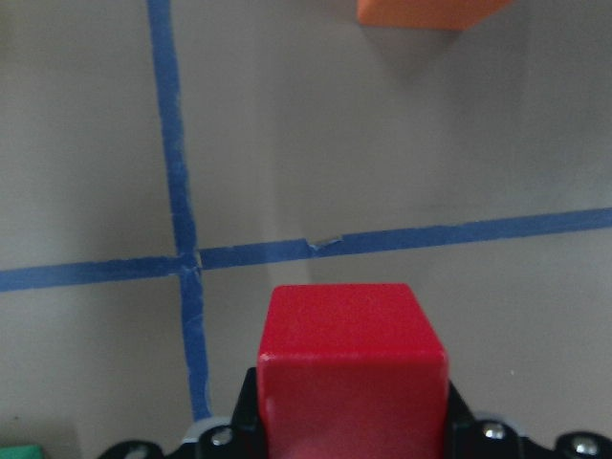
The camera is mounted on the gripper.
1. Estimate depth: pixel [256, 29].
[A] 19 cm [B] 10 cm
[A] 19 cm
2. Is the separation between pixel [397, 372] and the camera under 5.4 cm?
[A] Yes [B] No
[B] No
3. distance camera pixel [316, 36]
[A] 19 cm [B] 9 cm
[A] 19 cm
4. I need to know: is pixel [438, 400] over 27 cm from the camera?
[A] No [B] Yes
[A] No
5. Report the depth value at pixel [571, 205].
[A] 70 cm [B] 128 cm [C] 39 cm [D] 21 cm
[D] 21 cm
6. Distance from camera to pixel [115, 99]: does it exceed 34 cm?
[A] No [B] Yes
[A] No
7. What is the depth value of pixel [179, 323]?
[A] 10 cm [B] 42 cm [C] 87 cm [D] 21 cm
[D] 21 cm
